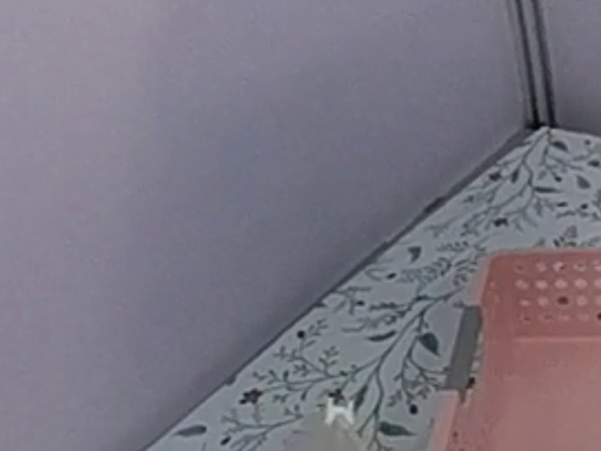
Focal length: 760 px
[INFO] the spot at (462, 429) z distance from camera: 43.4 cm
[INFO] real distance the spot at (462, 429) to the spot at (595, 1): 57.5 cm
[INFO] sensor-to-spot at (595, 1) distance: 79.4 cm
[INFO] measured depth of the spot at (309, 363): 63.4 cm
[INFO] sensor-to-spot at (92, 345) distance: 57.0 cm
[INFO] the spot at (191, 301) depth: 62.8 cm
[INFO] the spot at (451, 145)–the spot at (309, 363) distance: 32.0 cm
